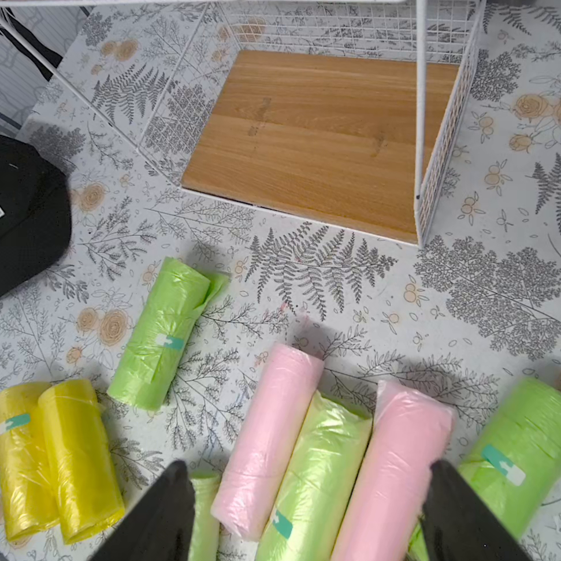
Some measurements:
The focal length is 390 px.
### Compared with the pink plastic roll seen at (x=292, y=371), which side edge of the frame is the light green roll seen at (x=512, y=468) farther from, left or right?
a: left b: right
a

### If the light green roll seen at (x=512, y=468) and the pink plastic roll seen at (x=292, y=371) are sorted by x with reverse=True, which ends up last, the pink plastic roll seen at (x=292, y=371) or the light green roll seen at (x=512, y=468)?
a: the pink plastic roll b: the light green roll
a

